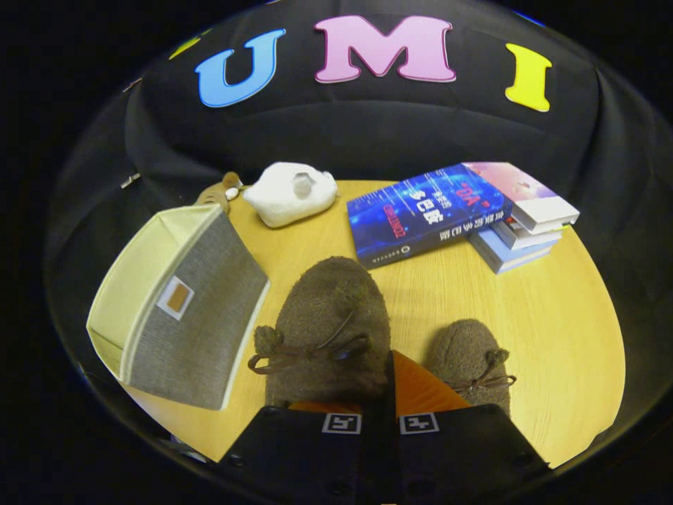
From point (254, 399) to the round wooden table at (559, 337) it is 17.5 inches.
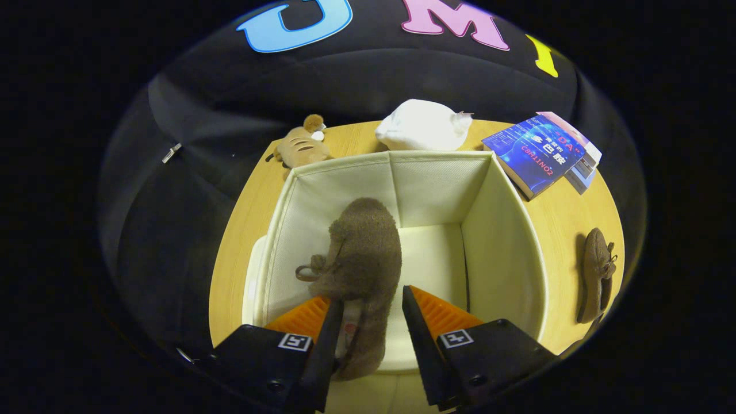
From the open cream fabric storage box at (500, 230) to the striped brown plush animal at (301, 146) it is 16.1 inches.
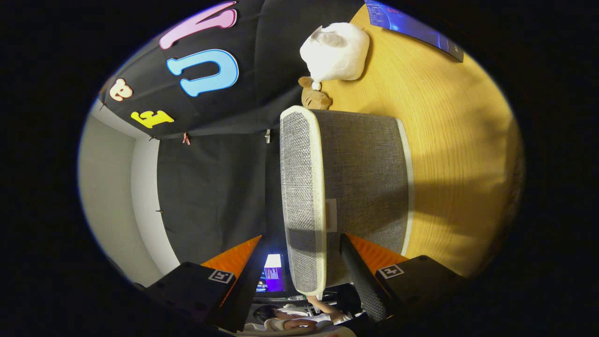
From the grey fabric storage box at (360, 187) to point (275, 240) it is 41.6 inches.
